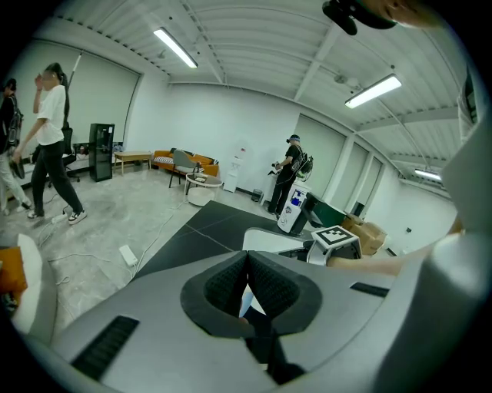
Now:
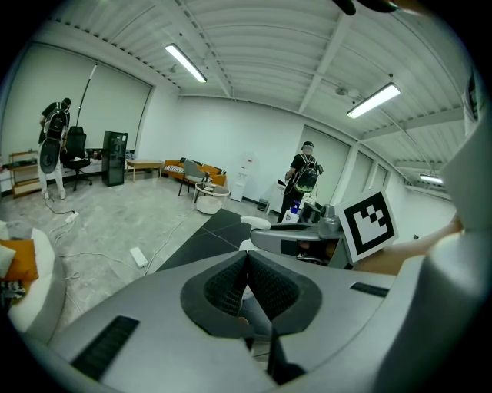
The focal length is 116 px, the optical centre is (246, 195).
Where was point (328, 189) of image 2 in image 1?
[323, 180]
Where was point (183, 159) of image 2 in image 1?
[173, 149]
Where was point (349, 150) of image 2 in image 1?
[345, 140]
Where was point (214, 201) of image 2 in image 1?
[207, 192]
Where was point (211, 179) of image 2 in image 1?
[203, 170]
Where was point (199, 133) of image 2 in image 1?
[190, 122]
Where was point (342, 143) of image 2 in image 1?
[338, 134]
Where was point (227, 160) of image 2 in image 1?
[220, 150]
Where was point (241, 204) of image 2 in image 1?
[235, 195]
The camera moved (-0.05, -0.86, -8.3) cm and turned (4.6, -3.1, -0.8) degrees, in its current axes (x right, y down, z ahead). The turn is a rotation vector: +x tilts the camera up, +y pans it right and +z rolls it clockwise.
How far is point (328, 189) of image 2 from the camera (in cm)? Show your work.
Same point in image 1: (323, 180)
Lens distortion: too large to triangulate
Estimated depth ≈ 315.9 cm
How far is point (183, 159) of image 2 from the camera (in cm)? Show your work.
Same point in image 1: (173, 149)
Lens distortion: too large to triangulate
Estimated depth ≈ 339.5 cm
